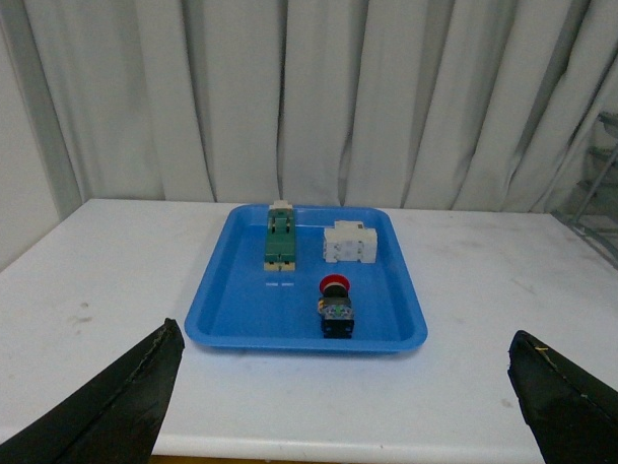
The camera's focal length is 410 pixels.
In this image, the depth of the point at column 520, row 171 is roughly 700 mm.
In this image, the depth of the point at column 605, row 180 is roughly 660 mm.
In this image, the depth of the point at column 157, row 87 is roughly 631 mm.
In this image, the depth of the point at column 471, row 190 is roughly 726 mm.
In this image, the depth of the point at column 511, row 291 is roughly 550 mm.
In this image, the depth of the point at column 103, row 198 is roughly 775 mm.
